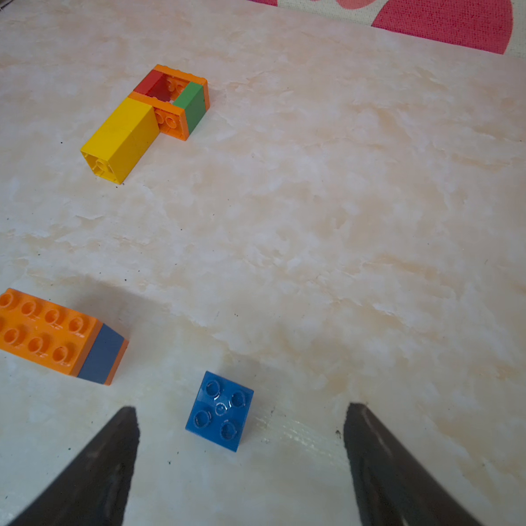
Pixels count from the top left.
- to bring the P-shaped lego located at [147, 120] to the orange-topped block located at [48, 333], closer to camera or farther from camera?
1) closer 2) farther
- 1
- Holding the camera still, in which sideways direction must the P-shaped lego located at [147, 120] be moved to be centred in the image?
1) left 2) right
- 2
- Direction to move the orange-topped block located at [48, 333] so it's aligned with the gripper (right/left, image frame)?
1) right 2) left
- 1
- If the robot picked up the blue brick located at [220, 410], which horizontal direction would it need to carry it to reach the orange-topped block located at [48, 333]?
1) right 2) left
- 2
